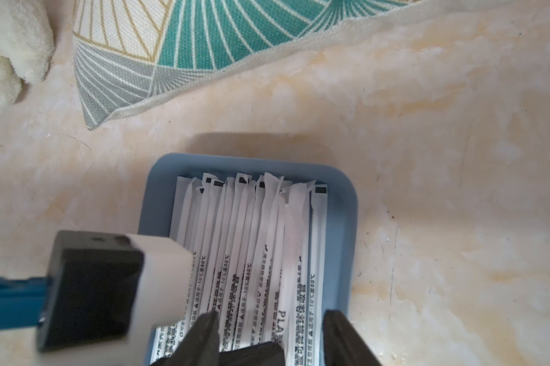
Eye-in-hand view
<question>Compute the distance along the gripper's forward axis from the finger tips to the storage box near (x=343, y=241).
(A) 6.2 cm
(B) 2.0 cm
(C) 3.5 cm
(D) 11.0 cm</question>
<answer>D</answer>
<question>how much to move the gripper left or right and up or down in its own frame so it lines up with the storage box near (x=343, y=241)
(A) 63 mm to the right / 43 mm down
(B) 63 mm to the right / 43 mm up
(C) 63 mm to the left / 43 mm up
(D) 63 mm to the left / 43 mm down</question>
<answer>A</answer>
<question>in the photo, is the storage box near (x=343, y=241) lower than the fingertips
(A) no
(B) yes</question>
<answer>A</answer>
